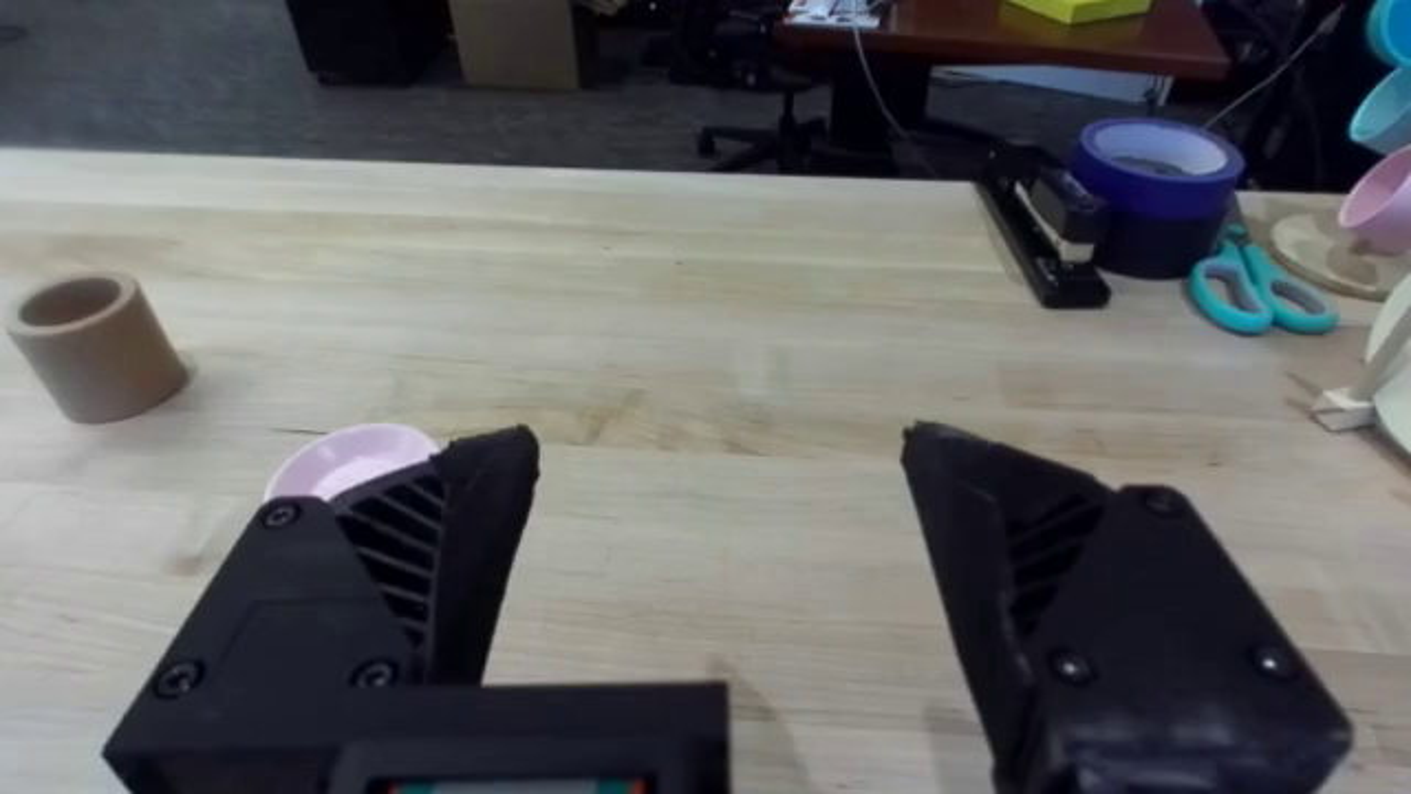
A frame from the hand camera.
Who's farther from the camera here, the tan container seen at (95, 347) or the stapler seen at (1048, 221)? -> stapler
